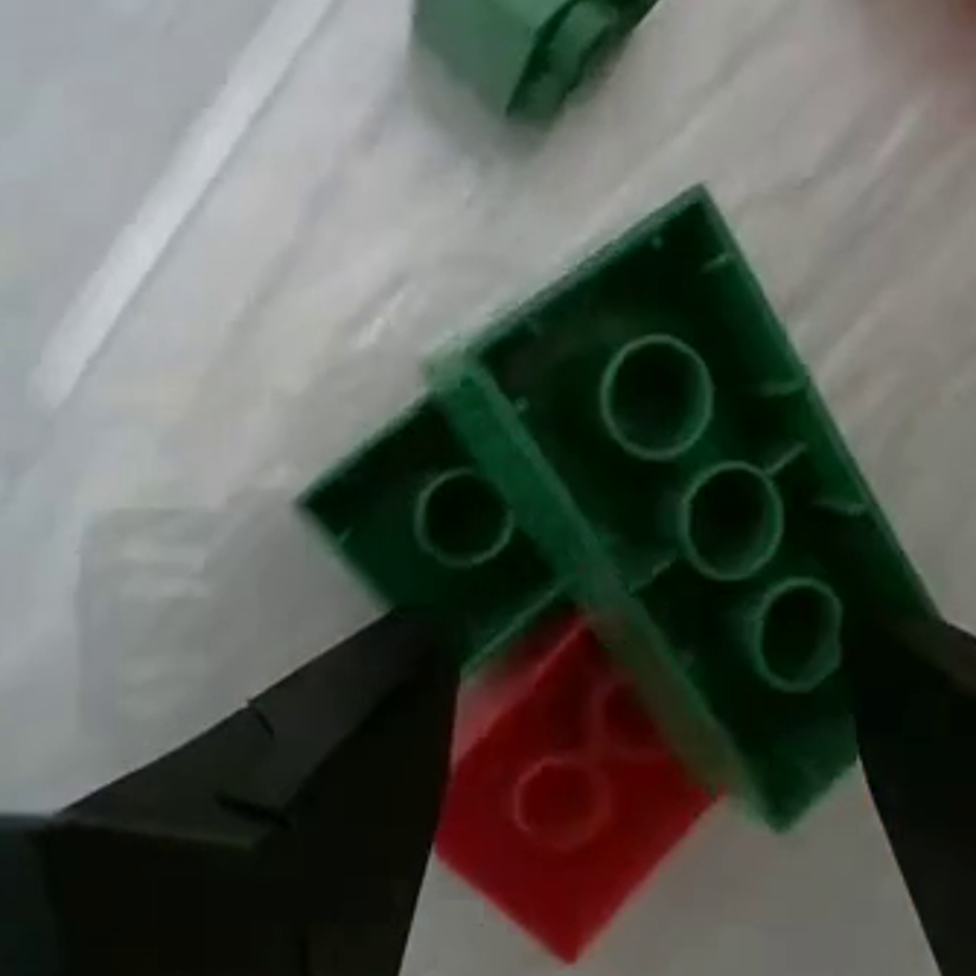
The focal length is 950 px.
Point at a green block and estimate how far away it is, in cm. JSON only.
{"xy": [630, 400], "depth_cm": 10.5}
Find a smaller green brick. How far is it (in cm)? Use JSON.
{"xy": [409, 514], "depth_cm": 11.7}
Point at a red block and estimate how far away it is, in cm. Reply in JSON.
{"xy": [578, 802], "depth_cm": 12.5}
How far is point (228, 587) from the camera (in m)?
0.141
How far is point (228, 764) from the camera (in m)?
0.067
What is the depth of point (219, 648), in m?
0.141
